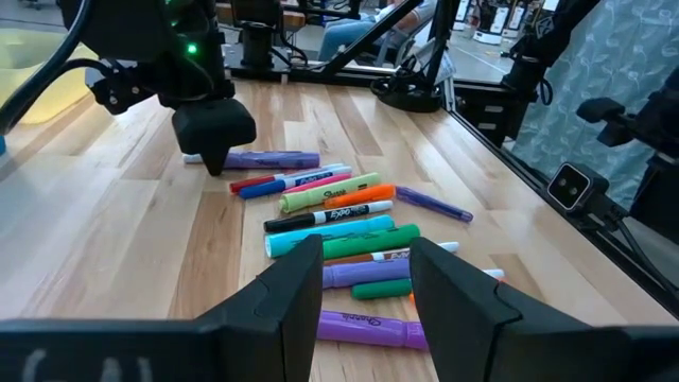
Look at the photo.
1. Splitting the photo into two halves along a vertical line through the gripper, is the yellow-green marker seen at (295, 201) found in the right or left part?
left
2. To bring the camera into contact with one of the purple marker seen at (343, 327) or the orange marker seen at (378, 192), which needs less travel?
the purple marker
